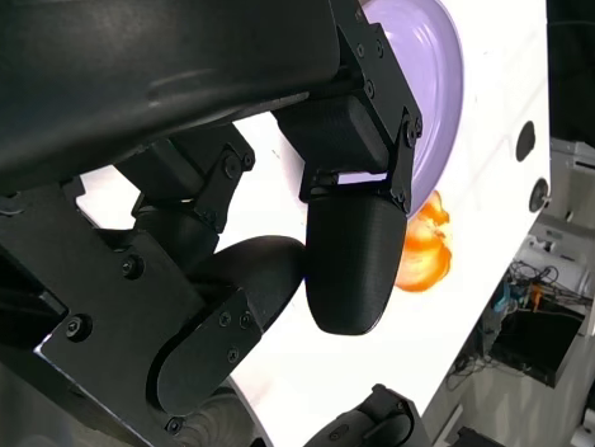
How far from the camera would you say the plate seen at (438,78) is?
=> 44.8 centimetres
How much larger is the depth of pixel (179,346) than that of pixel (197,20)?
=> 2.5 centimetres
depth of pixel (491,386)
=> 319.0 centimetres
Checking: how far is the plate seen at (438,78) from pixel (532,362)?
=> 262.1 centimetres
